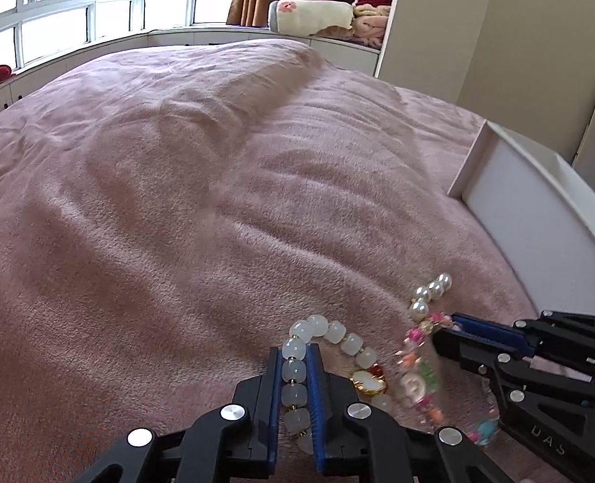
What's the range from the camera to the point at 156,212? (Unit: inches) 6.4 inches
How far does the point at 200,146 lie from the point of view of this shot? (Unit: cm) 22.1 centimetres
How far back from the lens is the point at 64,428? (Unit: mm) 70 millimetres
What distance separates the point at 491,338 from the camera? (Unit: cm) 13.7 centimetres
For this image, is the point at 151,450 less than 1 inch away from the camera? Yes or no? no
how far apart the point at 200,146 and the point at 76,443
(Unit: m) 0.214 metres
